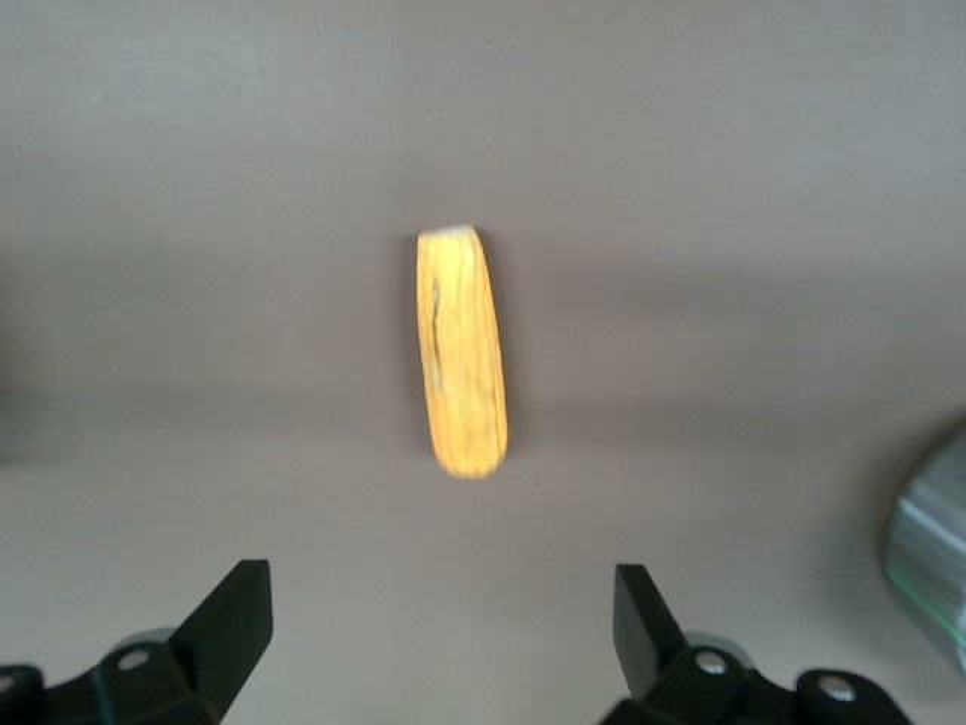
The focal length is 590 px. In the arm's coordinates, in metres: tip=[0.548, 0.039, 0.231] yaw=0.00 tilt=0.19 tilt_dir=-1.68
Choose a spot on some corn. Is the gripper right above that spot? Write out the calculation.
Corn: pixel (464, 352)
Where the gripper would land: (471, 366)
Offset right in the picture: about -0.004 m
Offset up in the picture: about 0.008 m
Picture right, in the arm's axes = (cos(yaw), sin(yaw)) = (cos(0.00), sin(0.00)) = (1.000, 0.000)
Picture up, in the arm's axes = (-sin(yaw), cos(yaw)) = (0.000, 1.000)
Move = offset right * picture right + offset up * picture up = -0.004 * (1.000, 0.000) + 0.008 * (0.000, 1.000) = (-0.004, 0.008) m
New position = tip + move = (0.548, 0.039) + (-0.004, 0.008) = (0.544, 0.047) m
Distance to move = sqrt((-0.004)^2 + 0.008^2) = 0.009 m
Lined up (within 0.02 m)? 0.009 < 0.02, so yes
